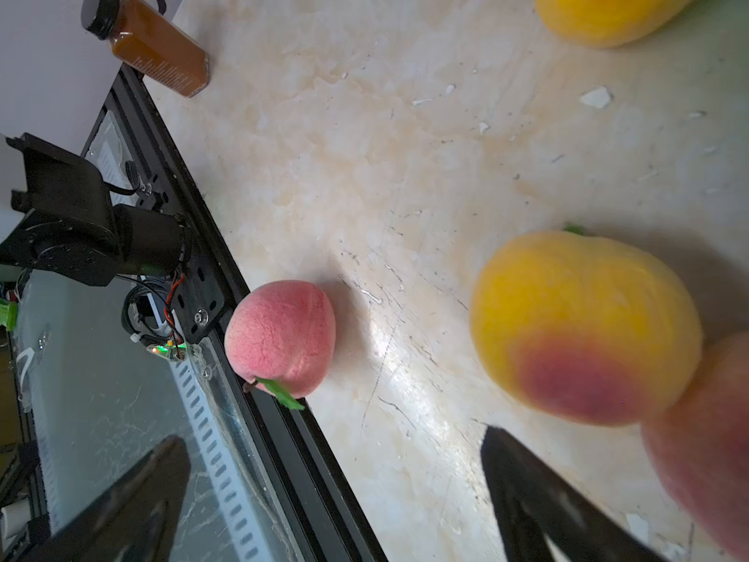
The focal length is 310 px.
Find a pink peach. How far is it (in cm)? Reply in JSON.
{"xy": [282, 338], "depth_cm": 19.0}
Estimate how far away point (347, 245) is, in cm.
24.6
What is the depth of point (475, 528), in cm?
18.4
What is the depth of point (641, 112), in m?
0.161
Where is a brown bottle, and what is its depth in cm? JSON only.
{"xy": [153, 43], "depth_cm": 30.9}
